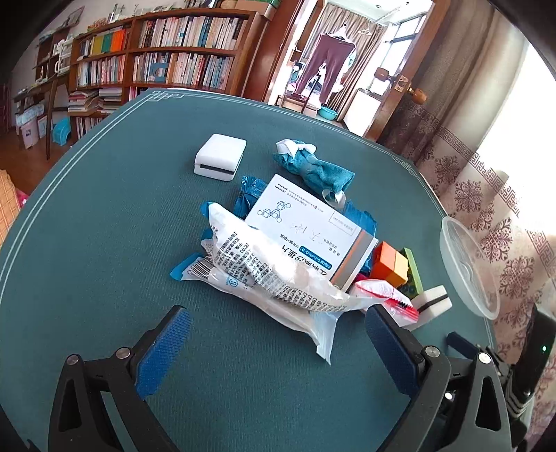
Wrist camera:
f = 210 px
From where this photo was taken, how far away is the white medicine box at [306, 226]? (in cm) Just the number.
16.7

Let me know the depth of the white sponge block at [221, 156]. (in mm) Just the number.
209

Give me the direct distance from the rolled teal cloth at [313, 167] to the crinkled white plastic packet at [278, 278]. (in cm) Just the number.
17.4

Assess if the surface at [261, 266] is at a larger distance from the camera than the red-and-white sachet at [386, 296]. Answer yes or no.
no

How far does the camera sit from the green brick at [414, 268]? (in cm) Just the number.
20.3

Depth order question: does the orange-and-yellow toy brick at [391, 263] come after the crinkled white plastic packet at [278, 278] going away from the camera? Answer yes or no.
yes

